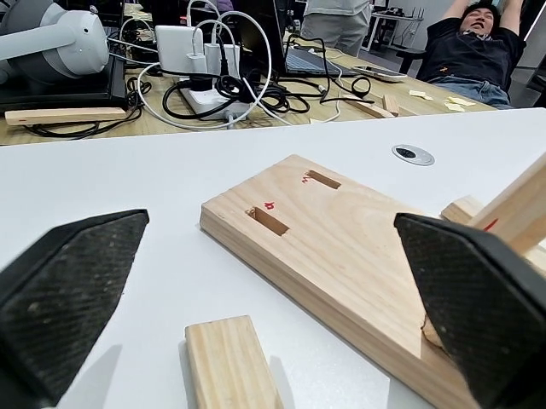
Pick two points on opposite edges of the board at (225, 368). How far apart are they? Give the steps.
True size ≈ 3.7 cm
Edge pixels: (192, 374), (266, 361)
Apparent size = √((266 - 192)² + (374 - 361)²) = 75 px
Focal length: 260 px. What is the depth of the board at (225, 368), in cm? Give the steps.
Distance = focal length × true size / apparent size = 260 × 3.7 / 75 = 12.8 cm
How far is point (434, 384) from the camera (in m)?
0.13
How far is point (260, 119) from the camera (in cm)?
44.4
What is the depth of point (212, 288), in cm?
18.2
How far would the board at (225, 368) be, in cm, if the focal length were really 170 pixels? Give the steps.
Distance = focal length × true size / apparent size = 170 × 3.7 / 75 = 8.4 cm
